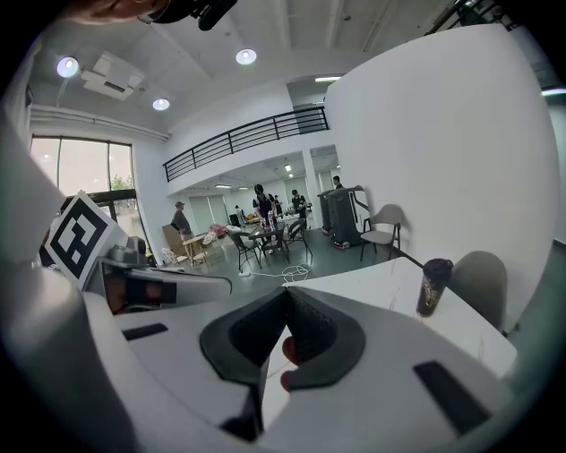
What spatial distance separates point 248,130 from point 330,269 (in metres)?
4.37

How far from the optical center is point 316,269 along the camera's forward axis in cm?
196.9

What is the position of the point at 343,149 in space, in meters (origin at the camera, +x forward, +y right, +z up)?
(2.846, 1.462, 1.877)

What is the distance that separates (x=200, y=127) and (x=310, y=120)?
149.06 inches

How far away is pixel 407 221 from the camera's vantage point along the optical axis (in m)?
1.38

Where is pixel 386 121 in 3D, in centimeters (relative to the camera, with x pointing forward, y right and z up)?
(121.0, 133.5, 135.8)

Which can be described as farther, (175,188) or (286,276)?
(175,188)

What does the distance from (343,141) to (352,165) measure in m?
0.67

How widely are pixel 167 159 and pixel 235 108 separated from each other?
3403 mm

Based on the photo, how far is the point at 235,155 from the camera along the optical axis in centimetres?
378.2

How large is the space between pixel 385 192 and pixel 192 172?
5.51 m

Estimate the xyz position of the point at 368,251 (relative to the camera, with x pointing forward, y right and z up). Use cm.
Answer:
(202.5, 142.4, -41.9)

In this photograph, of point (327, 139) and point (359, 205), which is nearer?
point (359, 205)

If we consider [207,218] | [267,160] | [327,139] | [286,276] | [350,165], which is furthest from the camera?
[207,218]

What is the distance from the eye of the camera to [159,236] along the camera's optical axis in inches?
155.81

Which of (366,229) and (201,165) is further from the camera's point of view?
(201,165)

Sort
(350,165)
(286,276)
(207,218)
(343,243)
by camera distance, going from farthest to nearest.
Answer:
(207,218) → (350,165) → (343,243) → (286,276)

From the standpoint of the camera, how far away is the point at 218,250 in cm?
425.7

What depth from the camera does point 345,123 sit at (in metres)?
2.33

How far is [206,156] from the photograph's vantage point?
156.45 inches

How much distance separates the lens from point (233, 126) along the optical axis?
3.61 metres

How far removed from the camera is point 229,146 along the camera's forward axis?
12.488 ft

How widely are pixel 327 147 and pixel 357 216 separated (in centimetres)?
248.6
